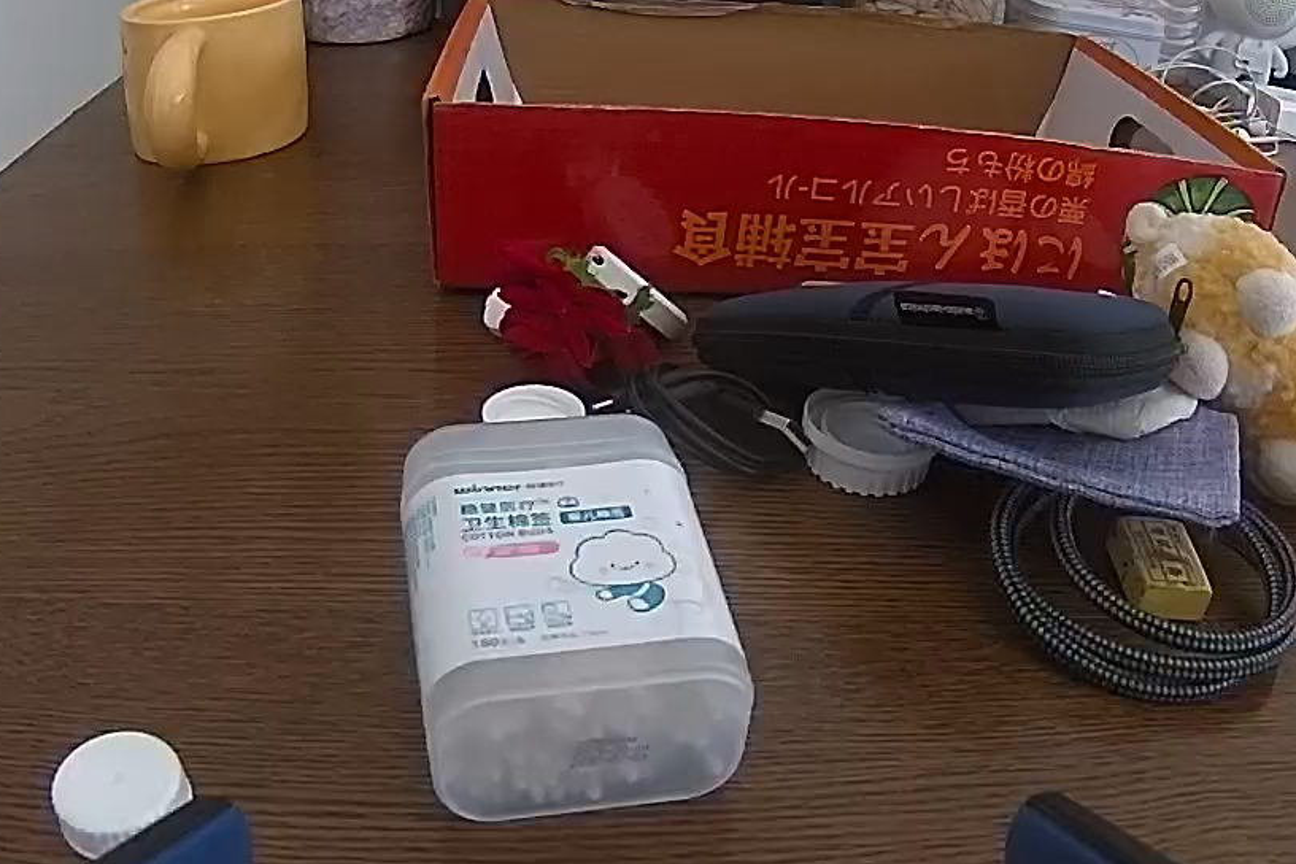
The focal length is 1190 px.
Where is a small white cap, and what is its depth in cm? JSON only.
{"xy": [853, 453], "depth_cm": 32.8}
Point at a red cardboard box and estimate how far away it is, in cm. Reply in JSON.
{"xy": [729, 145], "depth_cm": 39.2}
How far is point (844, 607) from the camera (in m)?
0.295
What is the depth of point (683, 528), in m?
0.250
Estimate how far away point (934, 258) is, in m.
0.422
